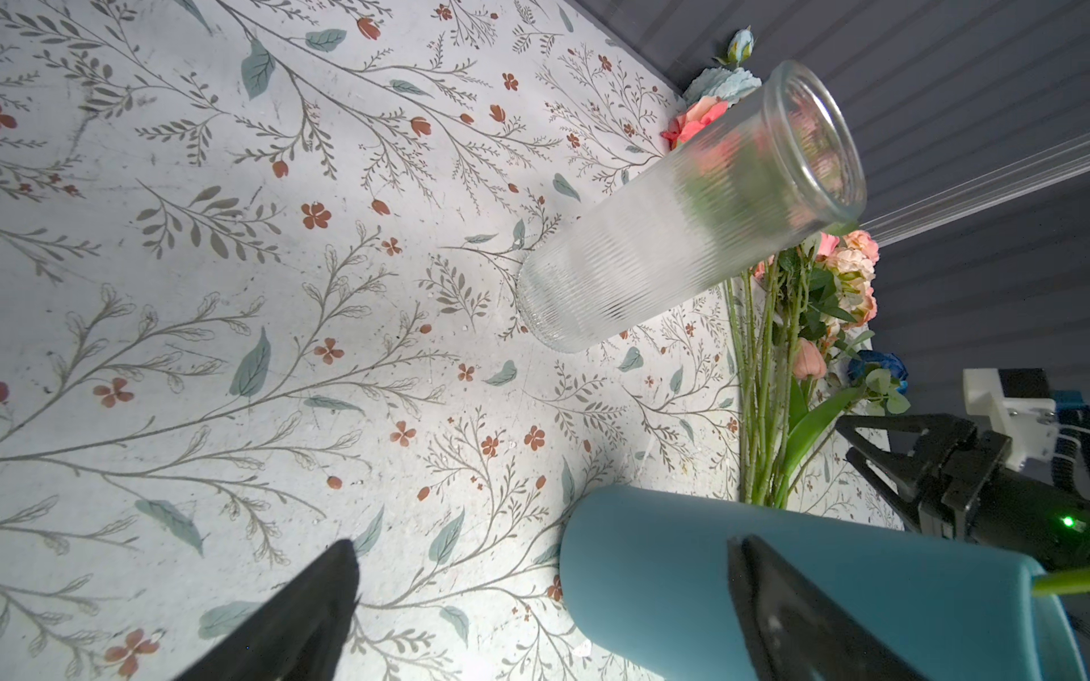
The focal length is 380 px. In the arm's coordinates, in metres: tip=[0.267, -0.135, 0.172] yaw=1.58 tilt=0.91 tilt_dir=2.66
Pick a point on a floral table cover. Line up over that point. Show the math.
Floral table cover: pixel (289, 180)
Where the gripper would land: (400, 511)
Offset right in the picture ≈ -0.083 m
Offset up in the picture ≈ 0.178 m
Picture right, in the arm's axes = (cos(yaw), sin(yaw)) = (cos(1.58), sin(1.58)) = (-0.009, 1.000)
Picture up, in the arm's axes = (-sin(yaw), cos(yaw)) = (-1.000, -0.009)
Move = offset right × picture right + offset up × picture up = -0.083 × (-0.009, 1.000) + 0.178 × (-1.000, -0.009) = (-0.177, -0.085) m
New position = tip + move = (0.267, -0.135) + (-0.177, -0.085) = (0.090, -0.220) m
Distance to move = √((-0.177)² + (-0.085)²) = 0.196 m
Lined up to begin with (within 0.02 m)? 0.196 ≥ 0.02, so no
